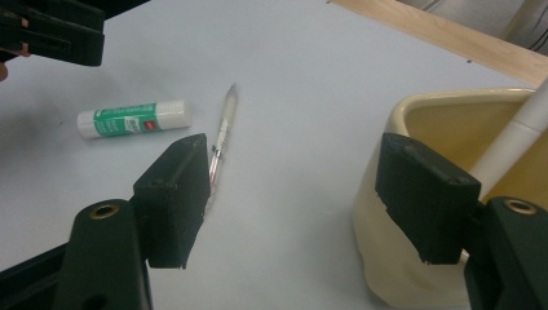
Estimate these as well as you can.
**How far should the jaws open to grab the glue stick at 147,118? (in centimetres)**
approx. 2.3 cm

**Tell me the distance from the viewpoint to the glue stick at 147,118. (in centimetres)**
approx. 25.0 cm

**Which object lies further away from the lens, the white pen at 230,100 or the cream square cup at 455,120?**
the white pen

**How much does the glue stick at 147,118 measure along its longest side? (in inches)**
approx. 3.9 in

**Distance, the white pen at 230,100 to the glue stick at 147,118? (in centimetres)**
approx. 7.9 cm

